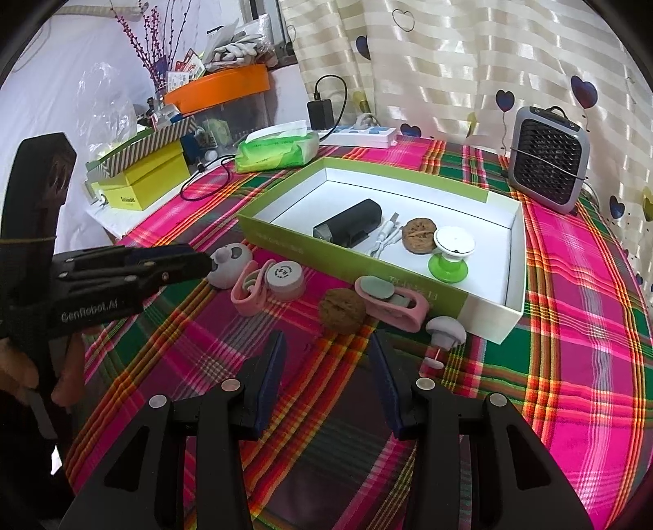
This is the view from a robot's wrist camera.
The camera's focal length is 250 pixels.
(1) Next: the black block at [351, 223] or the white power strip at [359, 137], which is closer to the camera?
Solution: the black block
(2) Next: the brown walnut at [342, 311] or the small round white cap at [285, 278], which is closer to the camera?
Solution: the brown walnut
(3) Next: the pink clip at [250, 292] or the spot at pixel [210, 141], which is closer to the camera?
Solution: the pink clip at [250, 292]
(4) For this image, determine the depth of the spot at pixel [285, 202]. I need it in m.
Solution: 0.269 metres
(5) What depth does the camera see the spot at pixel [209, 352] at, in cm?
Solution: 16.0 centimetres
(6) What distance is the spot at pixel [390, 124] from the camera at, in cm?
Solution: 46.2 centimetres
